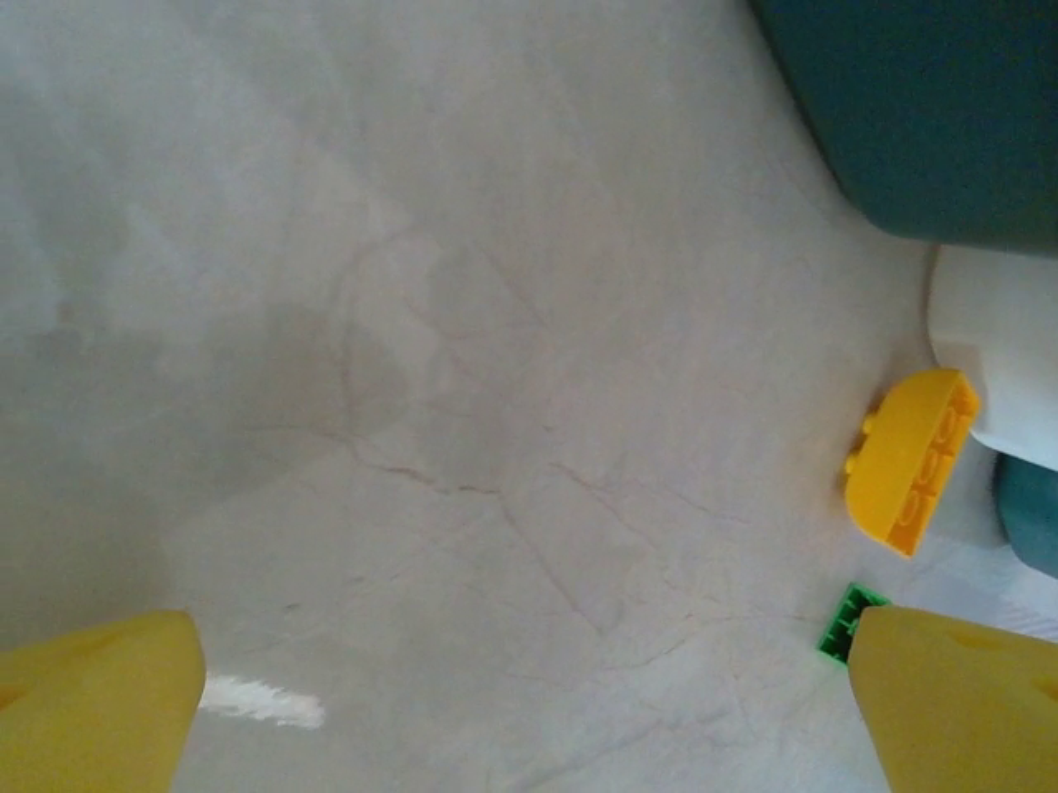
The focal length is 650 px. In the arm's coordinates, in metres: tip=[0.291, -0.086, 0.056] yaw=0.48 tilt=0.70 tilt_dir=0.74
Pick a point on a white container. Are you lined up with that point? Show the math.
White container: pixel (994, 301)
Where the gripper would land if it went straight down: (389, 538)
Gap right in the picture ≈ 0.204 m
Gap up in the picture ≈ 0.030 m
Picture right, in the arm's axes = (cos(yaw), sin(yaw)) = (cos(0.48), sin(0.48)) = (0.887, 0.462)
Picture up, in the arm's axes = (-sin(yaw), cos(yaw)) = (-0.462, 0.887)
Move = gap right × picture right + gap up × picture up = 0.204 × (0.887, 0.462) + 0.030 × (-0.462, 0.887) = (0.167, 0.121) m
Goal = tip + move = (0.291, -0.086) + (0.167, 0.121) = (0.458, 0.035) m
Length of the move = √(0.167² + 0.121²) = 0.206 m
Lined up (within 0.02 m)? 0.206 ≥ 0.02, so no
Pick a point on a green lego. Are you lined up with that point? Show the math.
Green lego: pixel (835, 643)
Where the gripper would land if it went straight down: (389, 538)
Gap right in the picture ≈ 0.190 m
Gap up in the picture ≈ -0.110 m
Picture right, in the arm's axes = (cos(yaw), sin(yaw)) = (cos(0.48), sin(0.48)) = (0.887, 0.462)
Picture up, in the arm's axes = (-sin(yaw), cos(yaw)) = (-0.462, 0.887)
Move = gap right × picture right + gap up × picture up = 0.190 × (0.887, 0.462) + (-0.110) × (-0.462, 0.887) = (0.219, -0.010) m
Goal = tip + move = (0.291, -0.086) + (0.219, -0.010) = (0.510, -0.096) m
Length of the move = √(0.219² + (-0.010)²) = 0.219 m
Lined up (within 0.02 m)? 0.219 ≥ 0.02, so no
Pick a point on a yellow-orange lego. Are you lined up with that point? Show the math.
Yellow-orange lego: pixel (916, 433)
Where the gripper would land if it went straight down: (389, 538)
Gap right in the picture ≈ 0.181 m
Gap up in the picture ≈ -0.013 m (as if seen from straight overhead; perspective puts the point's pixel above the landing spot)
Picture right, in the arm's axes = (cos(yaw), sin(yaw)) = (cos(0.48), sin(0.48)) = (0.887, 0.462)
Picture up, in the arm's axes = (-sin(yaw), cos(yaw)) = (-0.462, 0.887)
Move = gap right × picture right + gap up × picture up = 0.181 × (0.887, 0.462) + (-0.013) × (-0.462, 0.887) = (0.167, 0.072) m
Goal = tip + move = (0.291, -0.086) + (0.167, 0.072) = (0.458, -0.014) m
Length of the move = √(0.167² + 0.072²) = 0.182 m
Lined up (within 0.02 m)? 0.182 ≥ 0.02, so no
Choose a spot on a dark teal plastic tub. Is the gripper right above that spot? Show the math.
Dark teal plastic tub: pixel (928, 98)
Where the gripper would land if it went straight down: (389, 538)
Gap right in the picture ≈ 0.101 m
Gap up in the picture ≈ 0.081 m
Picture right, in the arm's axes = (cos(yaw), sin(yaw)) = (cos(0.48), sin(0.48)) = (0.887, 0.462)
Picture up, in the arm's axes = (-sin(yaw), cos(yaw)) = (-0.462, 0.887)
Move = gap right × picture right + gap up × picture up = 0.101 × (0.887, 0.462) + 0.081 × (-0.462, 0.887) = (0.052, 0.119) m
Goal = tip + move = (0.291, -0.086) + (0.052, 0.119) = (0.343, 0.033) m
Length of the move = √(0.052² + 0.119²) = 0.130 m
Lined up (within 0.02 m)? 0.130 ≥ 0.02, so no
